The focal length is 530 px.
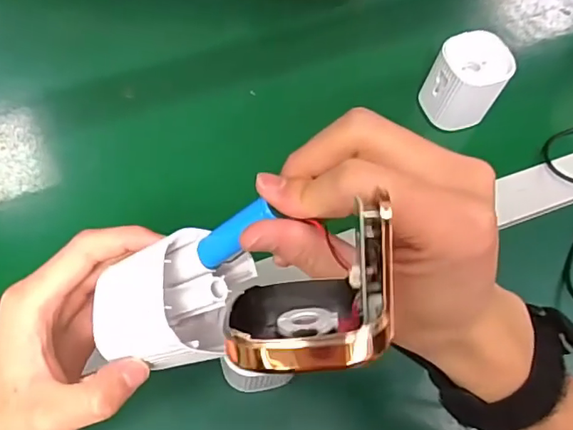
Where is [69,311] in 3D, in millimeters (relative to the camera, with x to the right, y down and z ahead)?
(-112, 50, 263)

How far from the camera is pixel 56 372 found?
0.234m

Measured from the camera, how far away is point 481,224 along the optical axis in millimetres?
183

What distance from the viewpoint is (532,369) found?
246mm

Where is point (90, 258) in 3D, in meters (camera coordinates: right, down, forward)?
(-0.095, 0.021, 0.246)

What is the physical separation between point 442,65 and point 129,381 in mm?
377

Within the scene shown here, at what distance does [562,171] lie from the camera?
1.611ft

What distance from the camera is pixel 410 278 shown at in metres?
0.200

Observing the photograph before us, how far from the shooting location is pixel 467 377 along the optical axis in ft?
0.794

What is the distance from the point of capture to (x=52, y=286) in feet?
0.787

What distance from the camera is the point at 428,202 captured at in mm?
182

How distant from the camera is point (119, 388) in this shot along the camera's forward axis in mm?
220

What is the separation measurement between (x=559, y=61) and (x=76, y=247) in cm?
53.1

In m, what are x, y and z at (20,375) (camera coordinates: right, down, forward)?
(-0.122, 0.073, 0.230)

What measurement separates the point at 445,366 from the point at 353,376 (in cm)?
14.7
